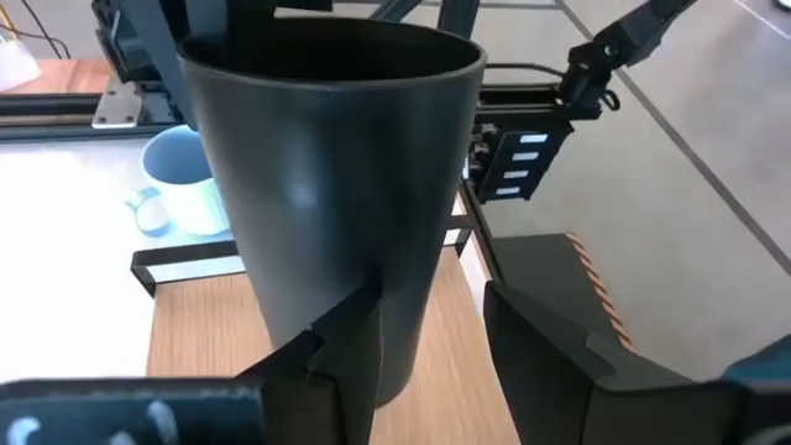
<question>Which way is the black cup at column 330, row 186 from the fingertips, left or right, and how far?</question>
<answer>left: 2.5 cm</answer>
<question>To line the tool tip up with the black cup at column 330, row 186, do you move up or down in the image?</question>
<answer>up</answer>
<question>Give me the range from the camera to the black cup at column 330, row 186.</question>
<answer>8.8 cm</answer>
